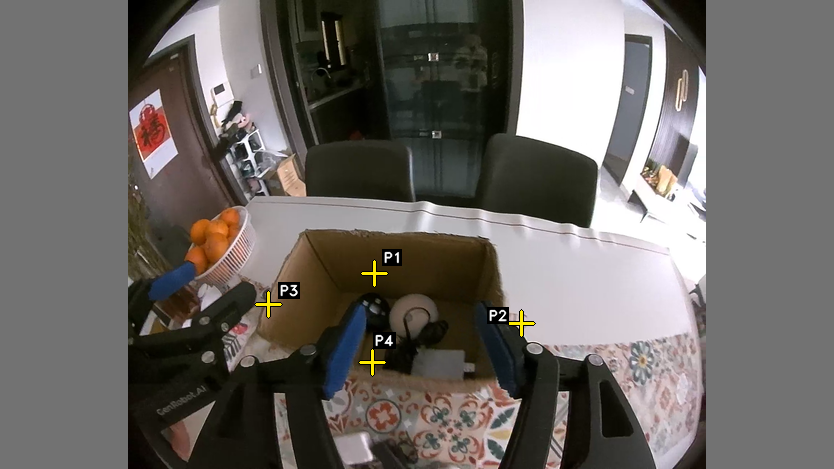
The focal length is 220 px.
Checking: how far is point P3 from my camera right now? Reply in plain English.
Looking through the camera, point P3 is about 19cm away.

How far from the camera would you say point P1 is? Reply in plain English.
The camera is separated from point P1 by 30cm.

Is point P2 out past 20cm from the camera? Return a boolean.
True

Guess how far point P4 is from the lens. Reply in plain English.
Relative to the camera, point P4 sits at a depth of 28cm.

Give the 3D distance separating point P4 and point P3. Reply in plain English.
distance from point P4 to point P3 is roughly 17cm

